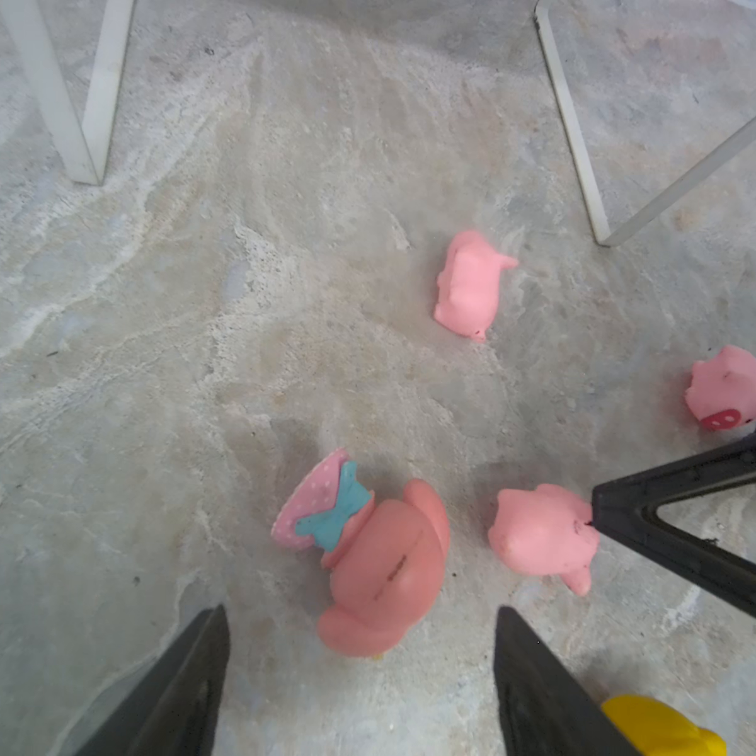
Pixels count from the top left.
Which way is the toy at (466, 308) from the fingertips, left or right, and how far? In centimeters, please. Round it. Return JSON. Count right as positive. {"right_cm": 5}
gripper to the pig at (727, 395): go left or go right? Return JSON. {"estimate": "right"}
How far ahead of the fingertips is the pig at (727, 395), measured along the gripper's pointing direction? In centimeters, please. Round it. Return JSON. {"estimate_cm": 13}
